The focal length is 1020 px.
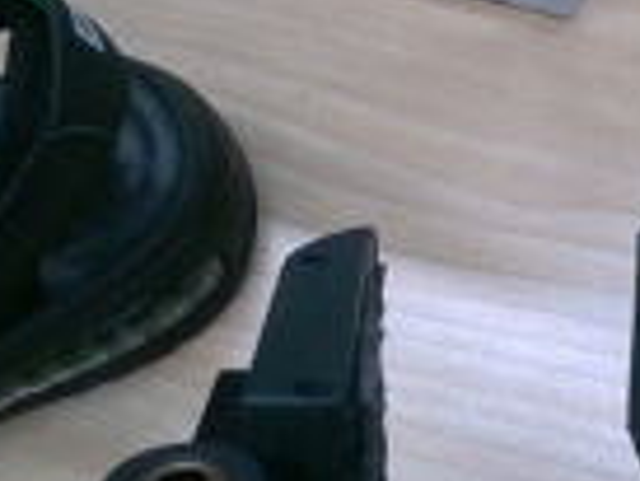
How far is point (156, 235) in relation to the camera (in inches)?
8.33

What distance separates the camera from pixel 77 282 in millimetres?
207

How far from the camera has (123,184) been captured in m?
0.21

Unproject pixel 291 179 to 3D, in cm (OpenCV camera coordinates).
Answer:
(-0.6, -1.5, 25.1)

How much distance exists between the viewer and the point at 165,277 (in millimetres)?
214

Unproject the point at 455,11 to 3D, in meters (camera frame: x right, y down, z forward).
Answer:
(0.037, -0.062, 0.272)

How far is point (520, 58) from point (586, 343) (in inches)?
3.24

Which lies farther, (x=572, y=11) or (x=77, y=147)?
(x=572, y=11)

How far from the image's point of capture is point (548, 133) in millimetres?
249

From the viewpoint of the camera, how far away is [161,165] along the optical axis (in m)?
0.22

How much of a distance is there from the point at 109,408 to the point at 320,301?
5.65 inches

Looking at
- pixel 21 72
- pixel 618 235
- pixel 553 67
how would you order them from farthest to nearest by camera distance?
pixel 553 67 → pixel 618 235 → pixel 21 72

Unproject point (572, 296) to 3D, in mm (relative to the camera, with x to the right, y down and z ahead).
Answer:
(58, 13, 226)

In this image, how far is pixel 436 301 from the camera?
229 millimetres

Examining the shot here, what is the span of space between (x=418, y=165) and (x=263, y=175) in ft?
0.12

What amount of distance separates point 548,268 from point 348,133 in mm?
62

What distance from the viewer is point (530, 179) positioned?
24.3 cm

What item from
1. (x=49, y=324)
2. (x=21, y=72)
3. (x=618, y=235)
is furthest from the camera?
(x=618, y=235)

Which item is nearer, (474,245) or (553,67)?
(474,245)

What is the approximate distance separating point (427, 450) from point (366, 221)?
58mm

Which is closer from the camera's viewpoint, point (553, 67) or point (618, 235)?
point (618, 235)

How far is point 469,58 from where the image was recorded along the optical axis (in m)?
0.26
